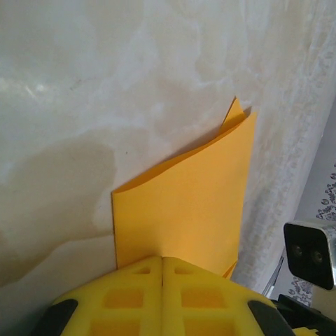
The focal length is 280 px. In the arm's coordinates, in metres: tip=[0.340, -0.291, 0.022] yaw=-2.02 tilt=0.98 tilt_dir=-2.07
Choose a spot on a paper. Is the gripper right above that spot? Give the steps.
Paper: pixel (185, 203)
Spot straight below the gripper: (147, 262)
Gap right in the image ≈ 0.019 m
Gap up in the image ≈ 0.017 m
Image right, in the arm's axes = (cos(yaw), sin(yaw)) = (cos(-2.02), sin(-2.02)) = (-0.434, -0.901)
Image up, in the arm's axes = (-sin(yaw), cos(yaw)) = (0.901, -0.434)
Move = gap right * image right + gap up * image up = 0.019 * (-0.434, -0.901) + 0.017 * (0.901, -0.434) = (0.007, -0.024) m
New position = tip + move = (0.340, -0.291) + (0.007, -0.024) = (0.347, -0.315) m
Length of the move = sqrt(0.007^2 + (-0.024)^2) = 0.025 m
Lined up (within 0.02 m)? 0.025 >= 0.02, so no
